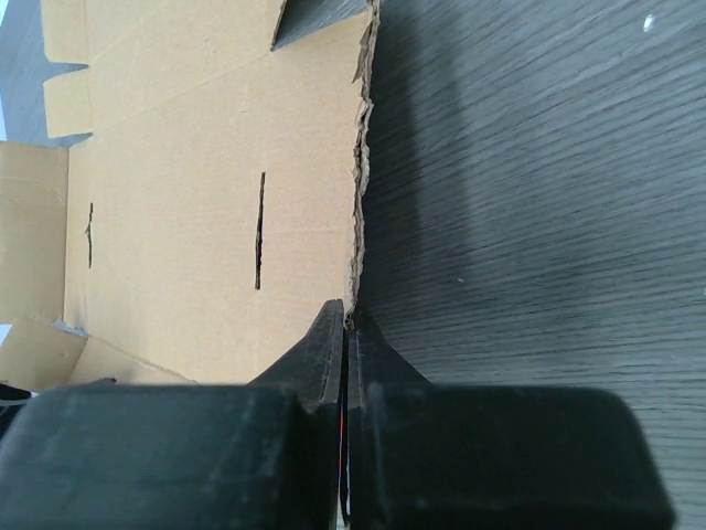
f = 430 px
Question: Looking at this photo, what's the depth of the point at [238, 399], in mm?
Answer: Roughly 34 millimetres from the viewpoint.

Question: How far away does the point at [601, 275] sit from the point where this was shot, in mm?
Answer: I'd estimate 128 millimetres.

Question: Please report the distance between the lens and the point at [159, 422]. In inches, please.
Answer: About 1.3 inches from the camera.

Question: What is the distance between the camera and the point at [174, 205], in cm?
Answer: About 28.1 centimetres.

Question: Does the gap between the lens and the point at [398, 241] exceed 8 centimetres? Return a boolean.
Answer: True

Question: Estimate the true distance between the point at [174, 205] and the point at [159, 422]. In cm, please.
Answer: roughly 27.4 centimetres

